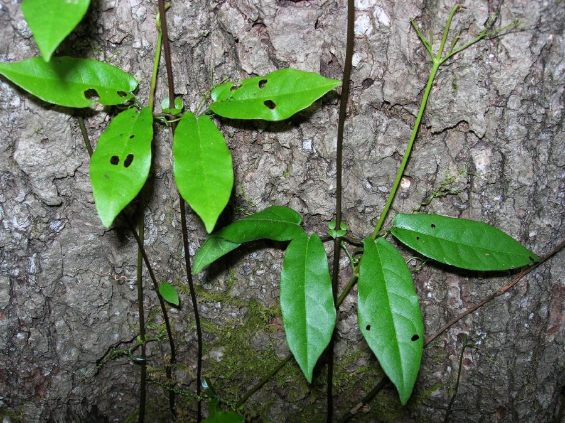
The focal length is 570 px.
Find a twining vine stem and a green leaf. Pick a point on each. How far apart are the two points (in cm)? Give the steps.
Twining vine stem: at (406, 155), depth ≈ 35.3 cm
Green leaf: at (390, 314), depth ≈ 32.8 cm
Offset in the image plane ≈ 9.5 cm
Depth offset = 35.3 - 32.8 = 2.5 cm
Total distance = √(offset in the image plane² + depth offset²) = √(9.5² + 2.5²) = 9.8 cm
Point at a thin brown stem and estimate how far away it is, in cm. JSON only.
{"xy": [455, 321], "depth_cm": 38.9}
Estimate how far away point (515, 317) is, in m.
0.385
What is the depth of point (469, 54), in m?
0.333
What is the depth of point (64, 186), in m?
0.358
